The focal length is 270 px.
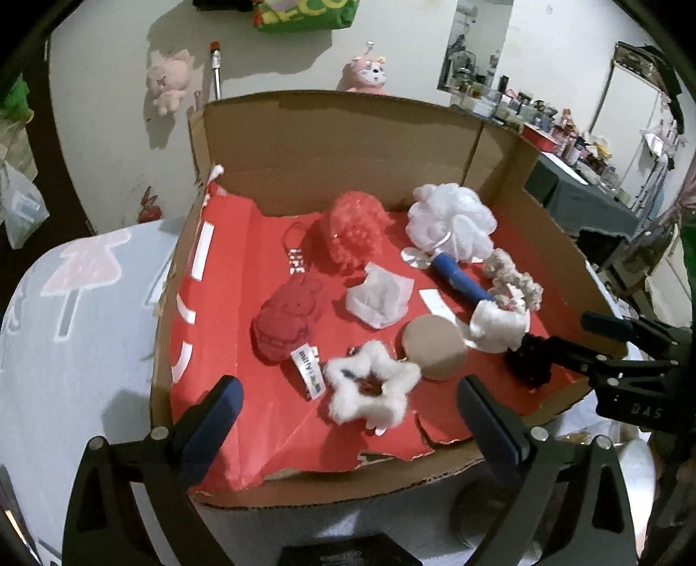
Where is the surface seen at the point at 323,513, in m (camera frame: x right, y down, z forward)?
(-0.016, 0.129, 0.125)

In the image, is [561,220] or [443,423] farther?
[561,220]

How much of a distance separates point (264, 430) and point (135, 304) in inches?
6.73

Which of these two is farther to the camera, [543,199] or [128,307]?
[543,199]

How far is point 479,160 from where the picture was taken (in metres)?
0.255

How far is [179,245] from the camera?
0.483 ft

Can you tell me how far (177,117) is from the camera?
0.702 metres

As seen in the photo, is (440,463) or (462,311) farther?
(462,311)

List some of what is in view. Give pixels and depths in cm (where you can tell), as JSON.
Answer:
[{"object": "cardboard box", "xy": [348, 144], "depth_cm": 22.5}, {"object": "pale cloth", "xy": [78, 314]}, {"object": "white fluffy star scrunchie", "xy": [369, 390], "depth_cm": 16.9}]

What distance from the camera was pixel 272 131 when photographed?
7.76 inches

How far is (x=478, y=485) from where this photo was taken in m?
0.141

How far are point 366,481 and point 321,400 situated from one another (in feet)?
0.209

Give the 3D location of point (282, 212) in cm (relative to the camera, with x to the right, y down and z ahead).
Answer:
(-7.1, -9.8, 27.2)

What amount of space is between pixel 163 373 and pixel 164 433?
58mm

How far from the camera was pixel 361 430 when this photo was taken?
6.14 inches

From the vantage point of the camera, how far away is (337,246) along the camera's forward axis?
0.215 m

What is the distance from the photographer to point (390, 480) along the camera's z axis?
117mm

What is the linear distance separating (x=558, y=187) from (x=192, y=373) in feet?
3.001
